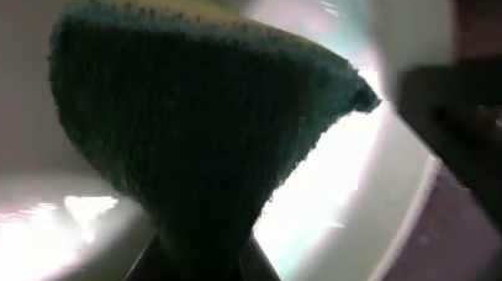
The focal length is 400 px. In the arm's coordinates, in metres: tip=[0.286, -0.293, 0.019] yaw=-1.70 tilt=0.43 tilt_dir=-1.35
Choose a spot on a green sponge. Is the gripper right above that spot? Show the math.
Green sponge: at (201, 95)
Going straight down, the gripper lands at: (168, 190)
Gap right in the image ≈ -0.005 m (measured in the arm's xy plane; from this camera angle, the point appears right of the landing spot)
Gap up in the image ≈ 0.041 m
Image right, in the arm's axes = (cos(yaw), sin(yaw)) = (cos(-1.70), sin(-1.70)) = (-0.129, -0.992)
Image up, in the arm's axes = (-sin(yaw), cos(yaw)) = (0.992, -0.129)
Move = gap right · image right + gap up · image up = -0.005 · (-0.129, -0.992) + 0.041 · (0.992, -0.129) = (0.041, 0.000) m
Goal = tip + move = (0.286, -0.293) + (0.041, 0.000) = (0.327, -0.293) m
Distance to move = √(0.041² + 0.000²) = 0.041 m
Lined up (within 0.02 m)? 0.041 ≥ 0.02, so no
